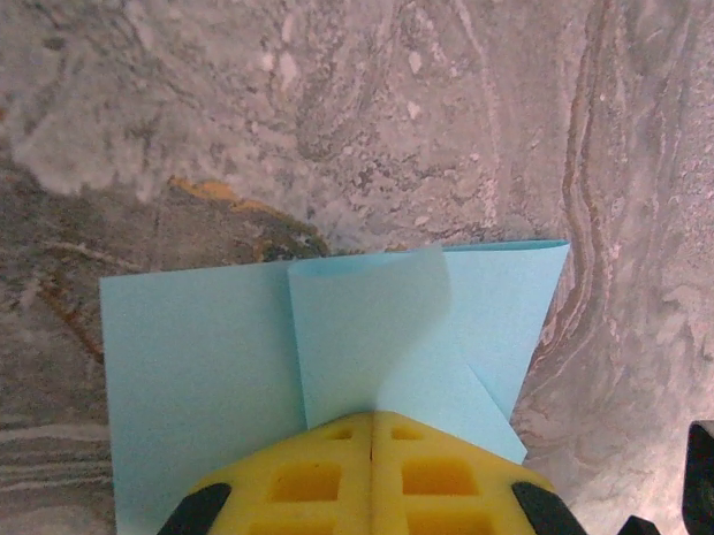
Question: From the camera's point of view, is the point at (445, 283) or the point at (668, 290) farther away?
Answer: point at (668, 290)

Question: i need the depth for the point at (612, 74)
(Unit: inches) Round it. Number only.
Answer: 4

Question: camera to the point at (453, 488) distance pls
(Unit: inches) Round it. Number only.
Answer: 3

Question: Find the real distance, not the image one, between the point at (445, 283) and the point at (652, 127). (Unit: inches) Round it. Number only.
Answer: 3

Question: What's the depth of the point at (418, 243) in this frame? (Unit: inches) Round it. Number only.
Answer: 3

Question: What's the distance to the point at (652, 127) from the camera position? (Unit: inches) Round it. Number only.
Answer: 4

